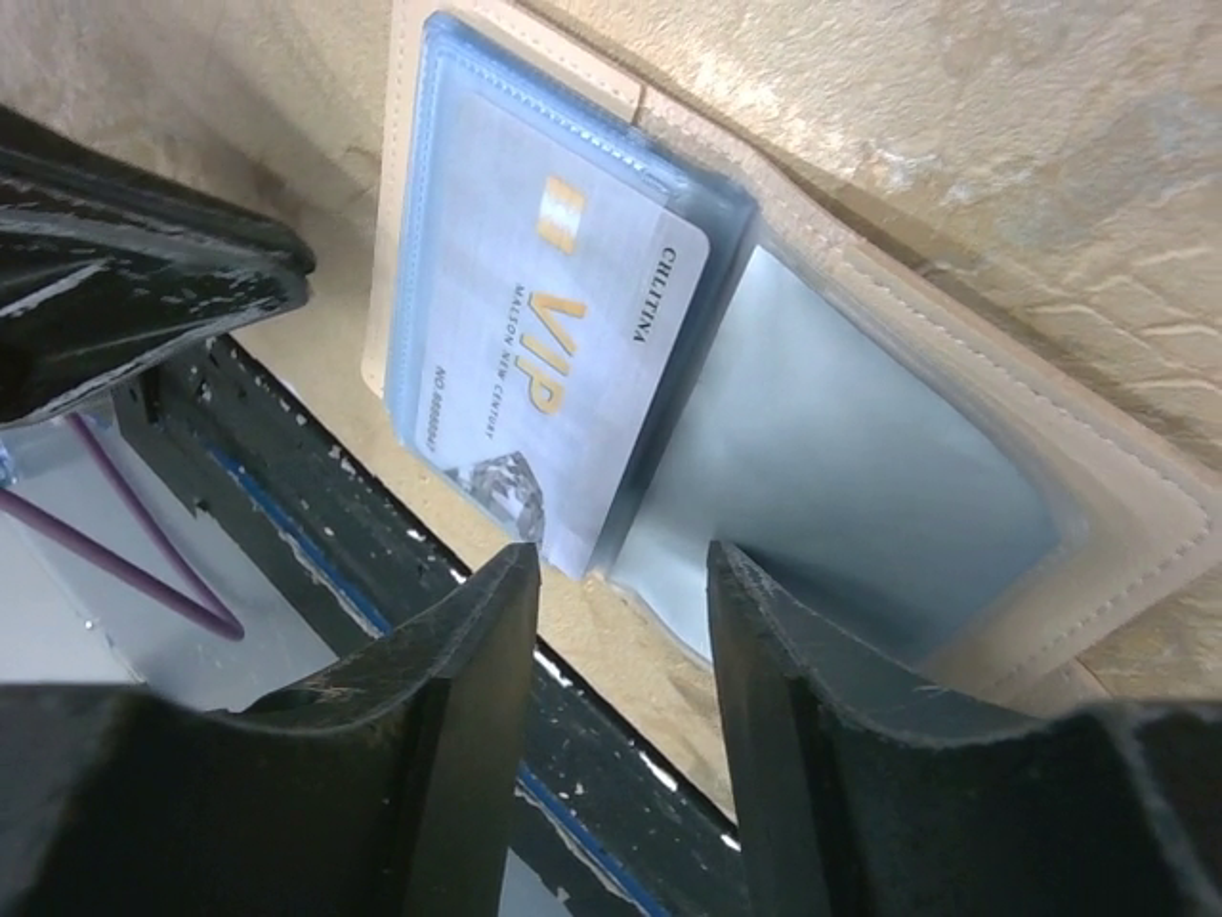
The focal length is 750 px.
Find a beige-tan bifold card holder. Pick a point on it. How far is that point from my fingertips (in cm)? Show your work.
Where the fingertips would meet: pixel (618, 560), depth ≈ 14.9 cm
Beige-tan bifold card holder: pixel (634, 342), depth ≈ 12.7 cm
Ahead = object depth - fingertip depth = 12.7 - 14.9 = -2.2 cm
Right of the fingertips ≈ 0.3 cm
Down from the fingertips ≈ -3.9 cm
Distance = √(ahead² + right² + down²) = √((-2.2)² + 0.3² + (-3.9)²) = 4.5 cm
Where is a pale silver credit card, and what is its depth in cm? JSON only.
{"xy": [566, 272], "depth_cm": 12.9}
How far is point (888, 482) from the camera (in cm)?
12.4
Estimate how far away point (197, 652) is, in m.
0.476
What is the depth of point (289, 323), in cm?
22.7
